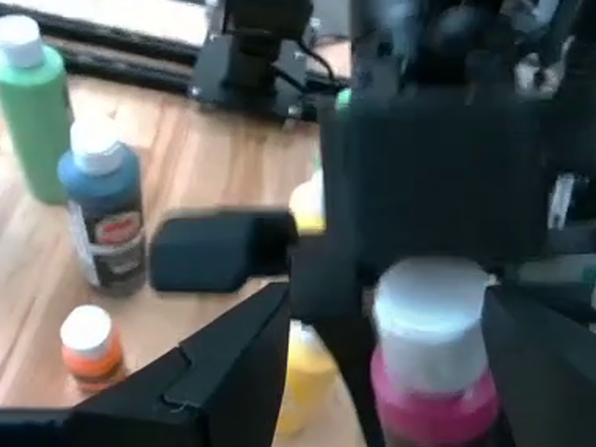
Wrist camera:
To slip past the pink-banded paint bottle located at x=438, y=402 without contact, should the gripper travel along the left or right part of the frame?
left
If a portrait-mode effect kept the foreground crisp and blurred the background, which of the pink-banded paint bottle located at x=438, y=402 or the white cap located at x=16, y=29 would end up blurrier?
the white cap
Which horizontal direction in the camera image points from the pink-banded paint bottle located at x=438, y=402 toward the white cap located at x=16, y=29: left or right?
left
Which image direction, left or right, takes a centred tool away from the white cap located at x=16, y=29?
right
Suppose a laser rangefinder on the camera measures both. Which reflection returns sooner, the white cap located at x=16, y=29 or the pink-banded paint bottle located at x=438, y=402?
the pink-banded paint bottle
